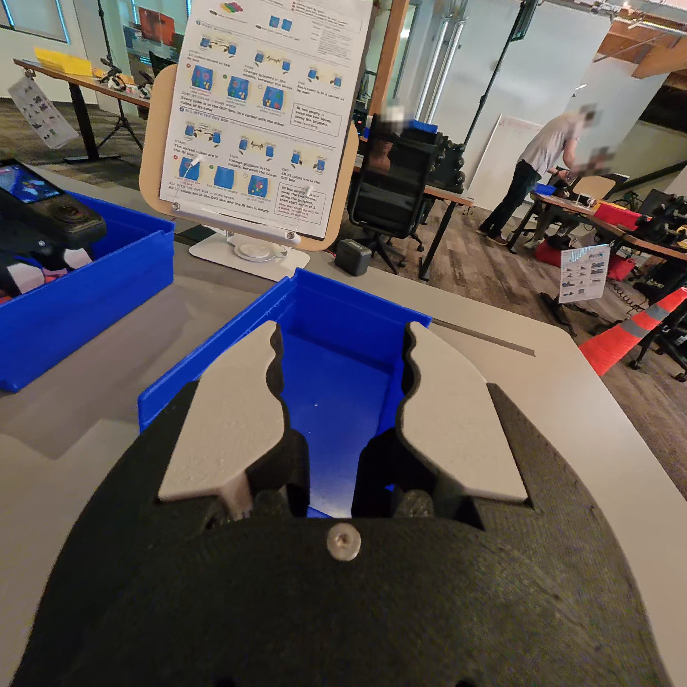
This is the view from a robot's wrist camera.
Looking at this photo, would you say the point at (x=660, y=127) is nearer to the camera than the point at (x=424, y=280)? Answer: nope
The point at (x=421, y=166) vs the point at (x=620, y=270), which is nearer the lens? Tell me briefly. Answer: The point at (x=421, y=166) is closest.
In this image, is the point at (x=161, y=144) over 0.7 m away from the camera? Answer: nope
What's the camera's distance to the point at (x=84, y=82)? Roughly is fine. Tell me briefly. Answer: It's 2.2 m away.
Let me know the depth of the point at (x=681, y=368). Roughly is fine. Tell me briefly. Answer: Estimated at 2.4 m.
